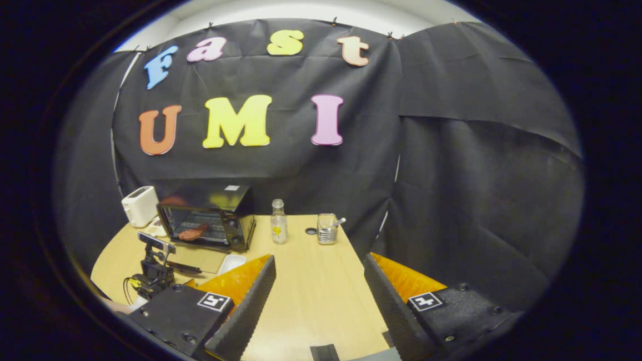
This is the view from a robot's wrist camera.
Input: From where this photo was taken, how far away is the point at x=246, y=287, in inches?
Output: Roughly 3.3 inches from the viewpoint.
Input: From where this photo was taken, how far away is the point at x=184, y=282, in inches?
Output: Roughly 13.5 inches from the viewpoint.
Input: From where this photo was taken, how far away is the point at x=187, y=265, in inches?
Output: Roughly 15.4 inches from the viewpoint.
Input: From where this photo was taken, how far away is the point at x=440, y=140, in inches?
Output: Roughly 24.7 inches from the viewpoint.
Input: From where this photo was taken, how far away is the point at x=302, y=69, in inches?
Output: Roughly 29.2 inches from the viewpoint.
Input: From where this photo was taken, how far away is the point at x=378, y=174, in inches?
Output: Roughly 38.2 inches from the viewpoint.
